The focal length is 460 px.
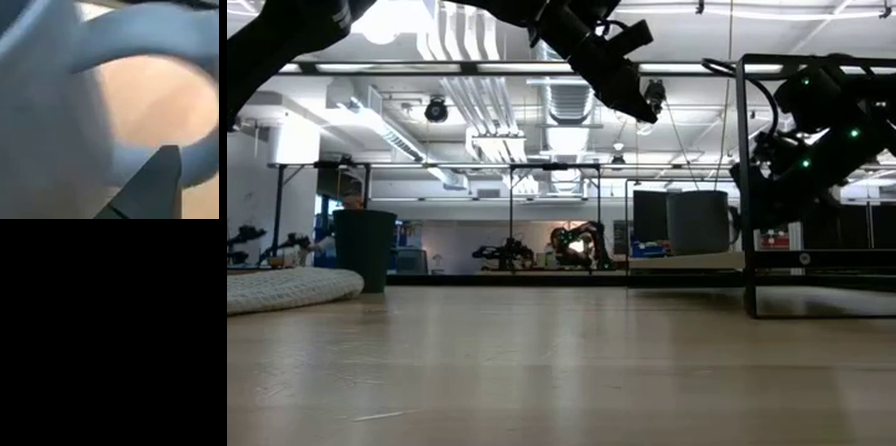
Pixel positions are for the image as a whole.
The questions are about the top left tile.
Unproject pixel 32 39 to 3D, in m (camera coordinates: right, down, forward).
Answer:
(-0.013, -0.012, 0.082)

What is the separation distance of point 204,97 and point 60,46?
0.10 metres

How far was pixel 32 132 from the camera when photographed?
0.09 metres

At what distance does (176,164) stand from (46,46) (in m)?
0.03

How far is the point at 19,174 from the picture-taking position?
95mm

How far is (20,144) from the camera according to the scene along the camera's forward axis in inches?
3.59

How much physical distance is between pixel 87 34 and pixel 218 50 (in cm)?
2.8

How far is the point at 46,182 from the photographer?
4.00 inches

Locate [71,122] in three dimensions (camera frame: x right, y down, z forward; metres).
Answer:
(-0.008, 0.003, 0.102)

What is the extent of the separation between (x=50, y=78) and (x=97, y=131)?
0.093ft

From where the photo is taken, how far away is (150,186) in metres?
0.08

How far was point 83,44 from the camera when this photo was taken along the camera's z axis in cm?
9.8

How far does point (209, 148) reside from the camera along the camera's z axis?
0.11 m

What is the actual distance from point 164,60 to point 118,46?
0.11 m

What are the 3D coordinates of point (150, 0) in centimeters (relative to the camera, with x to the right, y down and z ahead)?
(2.5, -6.6, 27.8)

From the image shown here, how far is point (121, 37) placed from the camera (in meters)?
0.10

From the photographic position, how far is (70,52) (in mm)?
95
